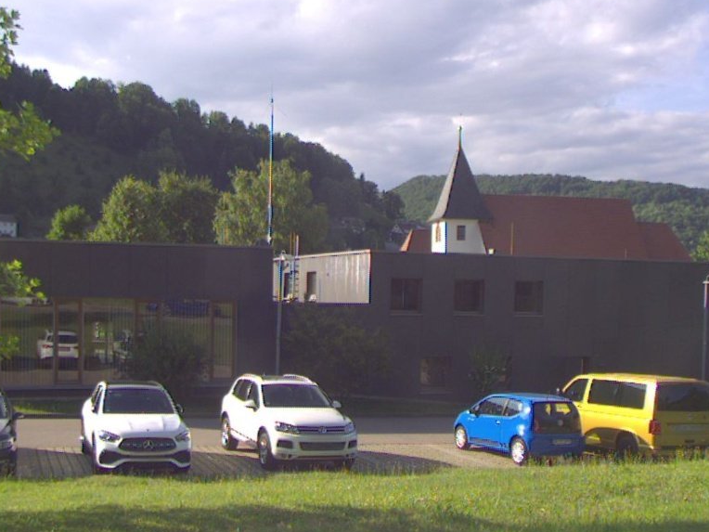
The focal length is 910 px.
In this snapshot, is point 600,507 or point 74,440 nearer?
point 600,507

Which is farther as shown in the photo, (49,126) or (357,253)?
(357,253)

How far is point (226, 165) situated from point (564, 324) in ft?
142

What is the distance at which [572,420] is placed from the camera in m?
20.9

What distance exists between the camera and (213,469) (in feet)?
54.4

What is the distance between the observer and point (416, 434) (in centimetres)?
2381

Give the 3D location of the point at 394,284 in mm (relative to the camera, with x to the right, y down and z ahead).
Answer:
(1578, 757, 37522)

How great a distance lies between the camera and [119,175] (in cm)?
5906

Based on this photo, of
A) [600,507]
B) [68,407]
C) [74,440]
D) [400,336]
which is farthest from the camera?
[400,336]

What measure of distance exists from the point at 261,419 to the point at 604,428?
8422 millimetres

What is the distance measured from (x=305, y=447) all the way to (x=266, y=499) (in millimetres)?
7983

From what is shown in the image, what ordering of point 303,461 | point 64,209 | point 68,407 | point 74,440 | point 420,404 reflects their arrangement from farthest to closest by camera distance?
point 64,209 → point 420,404 → point 68,407 → point 74,440 → point 303,461

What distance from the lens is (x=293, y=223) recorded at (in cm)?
7233

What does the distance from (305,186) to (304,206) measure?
2326mm

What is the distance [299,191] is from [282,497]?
64.1 meters

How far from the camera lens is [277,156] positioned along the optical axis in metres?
74.7

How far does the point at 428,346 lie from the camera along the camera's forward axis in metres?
33.7

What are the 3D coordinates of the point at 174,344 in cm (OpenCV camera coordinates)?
(-561, 235, 2781)

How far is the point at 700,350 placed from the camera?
38241 millimetres

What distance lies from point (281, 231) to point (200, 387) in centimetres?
4126

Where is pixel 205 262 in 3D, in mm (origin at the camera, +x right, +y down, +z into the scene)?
(-5041, -111, 30530)

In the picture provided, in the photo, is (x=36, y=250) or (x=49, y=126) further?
(x=36, y=250)

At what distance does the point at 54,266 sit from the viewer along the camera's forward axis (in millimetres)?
28658
